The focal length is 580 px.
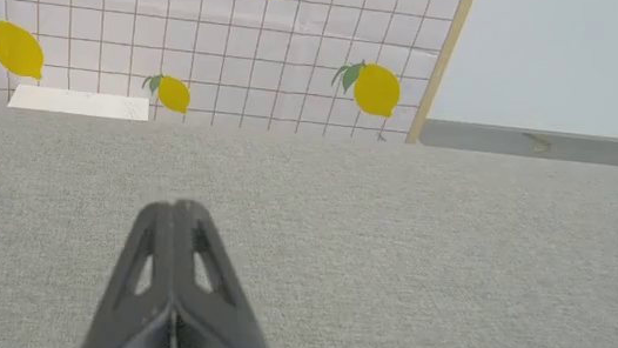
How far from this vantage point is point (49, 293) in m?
0.247

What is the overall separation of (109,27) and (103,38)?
0.067 ft

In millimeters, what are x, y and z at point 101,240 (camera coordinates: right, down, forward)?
(-108, 35, 288)

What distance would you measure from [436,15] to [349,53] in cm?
13.9

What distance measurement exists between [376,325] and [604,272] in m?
0.166

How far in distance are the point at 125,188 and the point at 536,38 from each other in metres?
1.096

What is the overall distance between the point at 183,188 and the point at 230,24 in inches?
23.65

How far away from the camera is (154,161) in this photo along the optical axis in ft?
1.211

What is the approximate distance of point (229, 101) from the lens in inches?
38.03

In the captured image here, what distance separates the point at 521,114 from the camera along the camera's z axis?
4.417 ft

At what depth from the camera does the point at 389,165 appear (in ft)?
1.476

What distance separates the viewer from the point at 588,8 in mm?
1242

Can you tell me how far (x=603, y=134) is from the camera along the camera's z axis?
4.681 feet

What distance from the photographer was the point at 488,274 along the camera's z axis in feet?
1.141

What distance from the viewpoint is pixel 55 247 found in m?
0.274

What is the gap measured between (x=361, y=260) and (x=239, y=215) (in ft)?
0.234

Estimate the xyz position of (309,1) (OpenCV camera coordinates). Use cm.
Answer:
(-0.2, -26.4, 90.8)

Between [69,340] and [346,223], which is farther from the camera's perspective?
[346,223]

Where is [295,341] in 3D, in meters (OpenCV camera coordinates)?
(-0.007, 0.076, 0.265)
